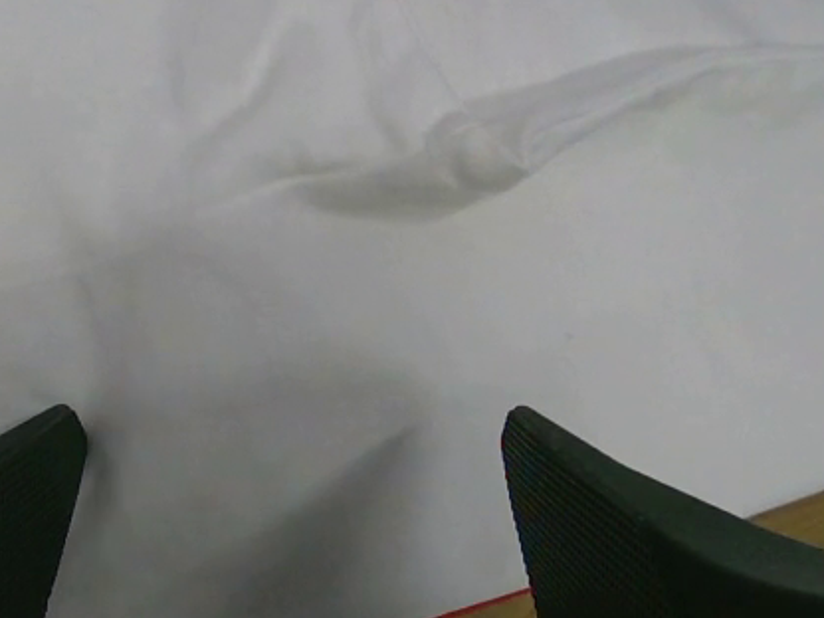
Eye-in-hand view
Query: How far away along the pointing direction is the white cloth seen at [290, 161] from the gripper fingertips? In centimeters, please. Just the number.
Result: 5.5
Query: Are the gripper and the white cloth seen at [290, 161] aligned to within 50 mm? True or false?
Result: True
